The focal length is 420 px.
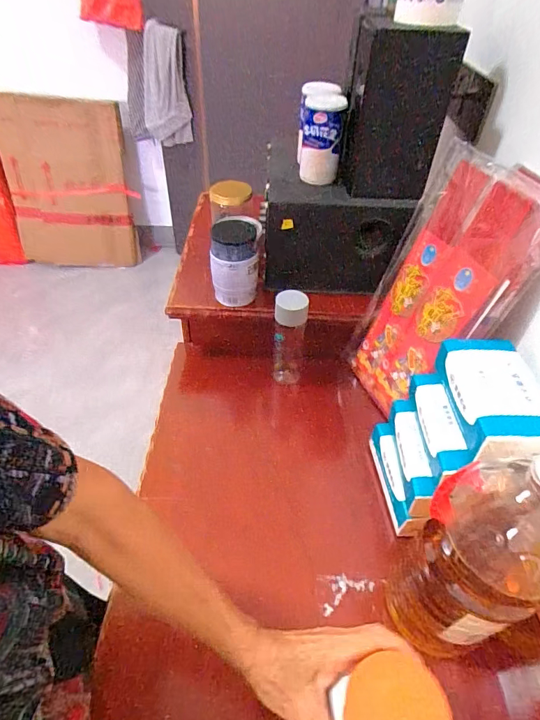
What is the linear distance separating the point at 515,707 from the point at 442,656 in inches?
3.05

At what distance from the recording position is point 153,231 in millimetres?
2407

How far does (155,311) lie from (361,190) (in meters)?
1.432

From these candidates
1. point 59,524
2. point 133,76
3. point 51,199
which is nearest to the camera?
point 59,524

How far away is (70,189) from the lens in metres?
1.992

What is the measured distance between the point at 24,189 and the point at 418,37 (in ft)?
6.605

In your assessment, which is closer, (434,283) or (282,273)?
(434,283)

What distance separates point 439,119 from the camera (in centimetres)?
61.7

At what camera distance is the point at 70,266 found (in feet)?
7.371

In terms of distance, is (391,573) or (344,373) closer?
(391,573)

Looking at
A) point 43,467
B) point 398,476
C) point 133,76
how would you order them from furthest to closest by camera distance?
point 133,76 → point 398,476 → point 43,467

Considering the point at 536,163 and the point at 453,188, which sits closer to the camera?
the point at 453,188

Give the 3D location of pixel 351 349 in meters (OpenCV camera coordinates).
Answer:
(0.157, -0.020, 0.809)

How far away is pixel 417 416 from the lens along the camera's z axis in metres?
0.586

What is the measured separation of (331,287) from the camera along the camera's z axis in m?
0.791

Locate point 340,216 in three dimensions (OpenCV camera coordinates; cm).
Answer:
(12.1, -24.6, 71.8)

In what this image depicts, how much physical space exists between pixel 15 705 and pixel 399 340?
0.633 m

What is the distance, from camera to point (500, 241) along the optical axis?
54.0cm

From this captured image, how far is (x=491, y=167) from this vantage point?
1.844 ft

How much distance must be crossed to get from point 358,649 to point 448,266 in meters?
0.499

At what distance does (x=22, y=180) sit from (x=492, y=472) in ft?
7.608

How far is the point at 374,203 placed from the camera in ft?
2.288

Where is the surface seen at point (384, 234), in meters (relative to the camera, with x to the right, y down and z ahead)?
(0.199, -0.217, 0.727)
